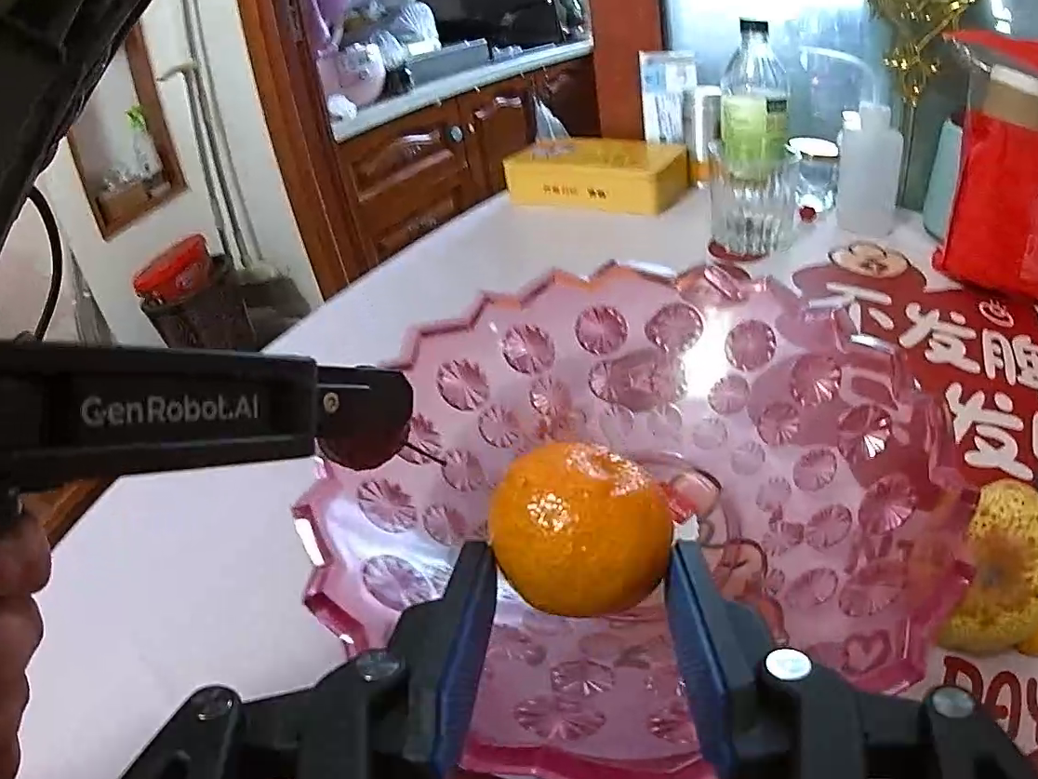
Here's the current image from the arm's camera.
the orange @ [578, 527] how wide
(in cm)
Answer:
3.9 cm
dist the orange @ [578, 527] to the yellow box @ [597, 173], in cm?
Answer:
51.2 cm
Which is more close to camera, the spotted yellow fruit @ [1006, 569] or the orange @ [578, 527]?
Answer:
The orange
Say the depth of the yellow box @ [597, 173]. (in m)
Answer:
0.548 m
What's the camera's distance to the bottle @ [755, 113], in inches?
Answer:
19.4 in
